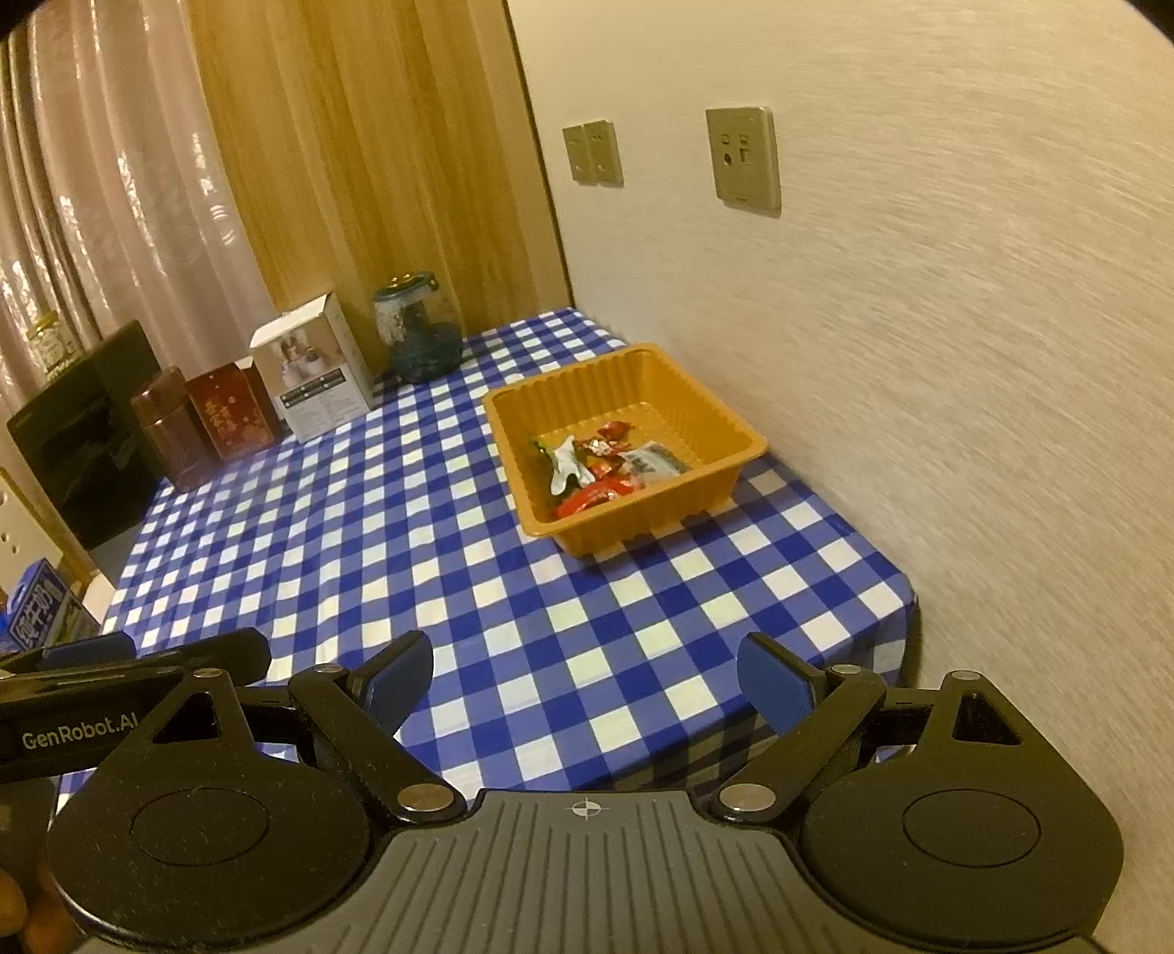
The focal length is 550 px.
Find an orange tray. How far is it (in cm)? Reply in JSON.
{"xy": [637, 385], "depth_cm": 64.5}
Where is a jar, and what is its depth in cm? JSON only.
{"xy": [417, 326], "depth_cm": 78.4}
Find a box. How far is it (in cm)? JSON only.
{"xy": [312, 365], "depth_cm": 72.8}
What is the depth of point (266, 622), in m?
0.494
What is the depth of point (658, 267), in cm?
60.3
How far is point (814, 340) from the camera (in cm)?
39.8
